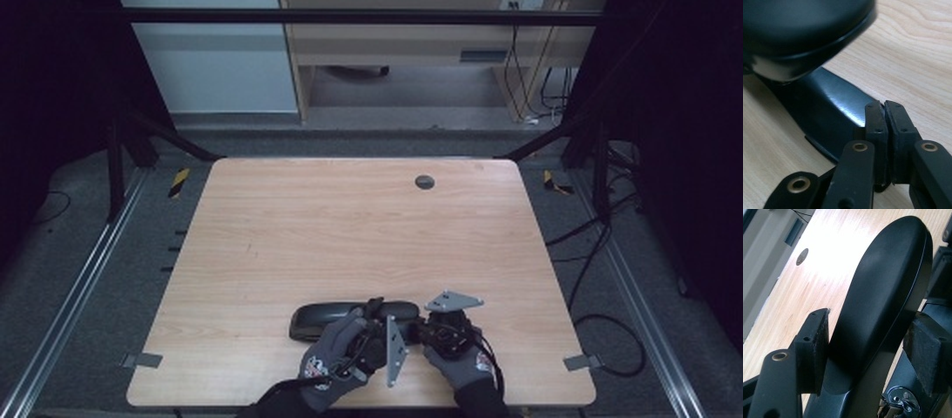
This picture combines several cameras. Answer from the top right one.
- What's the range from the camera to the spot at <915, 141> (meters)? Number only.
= 0.062
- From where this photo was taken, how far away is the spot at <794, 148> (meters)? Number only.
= 0.136
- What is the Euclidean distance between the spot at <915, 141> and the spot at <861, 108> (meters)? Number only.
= 0.063
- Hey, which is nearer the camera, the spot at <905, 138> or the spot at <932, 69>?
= spot at <905, 138>
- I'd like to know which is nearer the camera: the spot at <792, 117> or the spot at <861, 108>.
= spot at <861, 108>
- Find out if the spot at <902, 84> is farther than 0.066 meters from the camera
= yes
